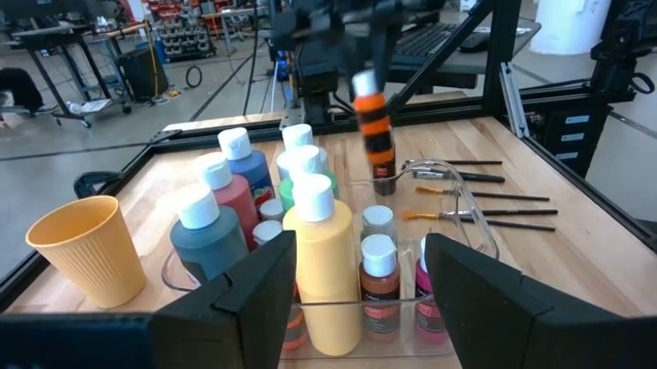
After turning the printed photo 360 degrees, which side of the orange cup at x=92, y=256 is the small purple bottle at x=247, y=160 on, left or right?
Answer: Right.
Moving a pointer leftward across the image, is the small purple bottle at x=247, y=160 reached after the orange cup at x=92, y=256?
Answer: No.
